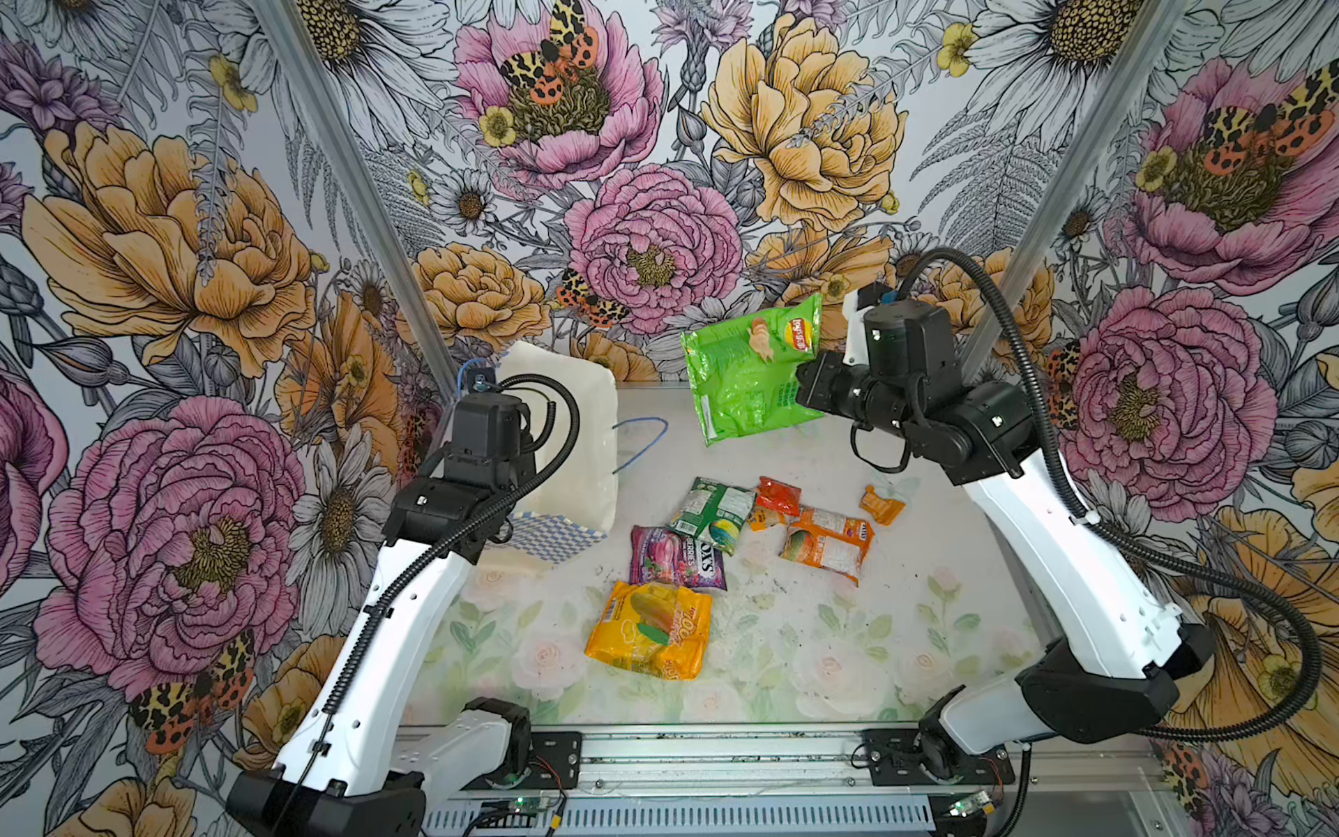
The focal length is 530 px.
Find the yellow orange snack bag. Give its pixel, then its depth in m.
(658, 629), 0.814 m
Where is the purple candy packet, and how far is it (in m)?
(657, 556), 0.924 m
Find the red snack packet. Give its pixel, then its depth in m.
(773, 494), 1.006 m
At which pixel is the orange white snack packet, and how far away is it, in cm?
(823, 539), 94.0 cm
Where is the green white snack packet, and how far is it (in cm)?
(711, 511), 97.4 cm
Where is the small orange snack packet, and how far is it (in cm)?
(885, 510), 101.2 cm
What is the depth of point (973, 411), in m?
0.43
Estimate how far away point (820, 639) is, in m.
0.87
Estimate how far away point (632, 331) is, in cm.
115.2
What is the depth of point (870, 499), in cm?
102.4
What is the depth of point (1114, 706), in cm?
40.8
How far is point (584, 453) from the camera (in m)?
0.83
